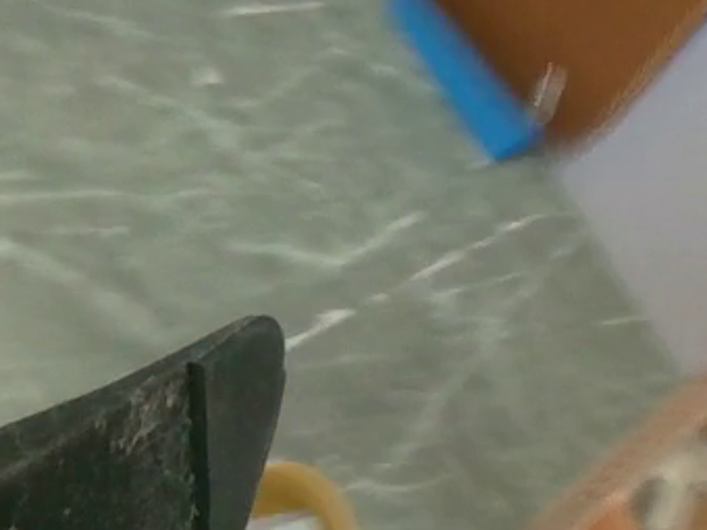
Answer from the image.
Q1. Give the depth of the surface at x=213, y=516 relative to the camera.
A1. approximately 130 millimetres

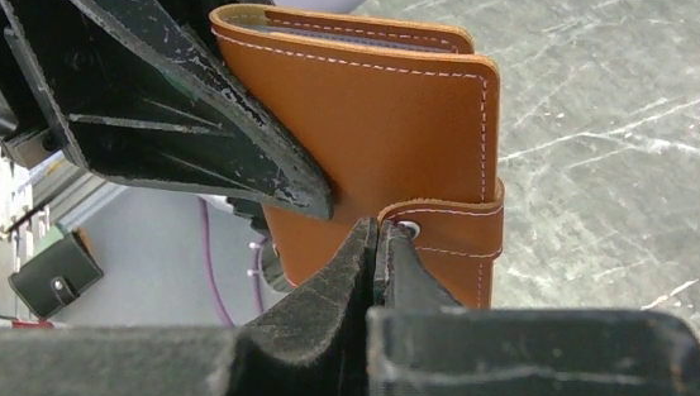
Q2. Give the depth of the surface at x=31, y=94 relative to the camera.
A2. approximately 169 millimetres

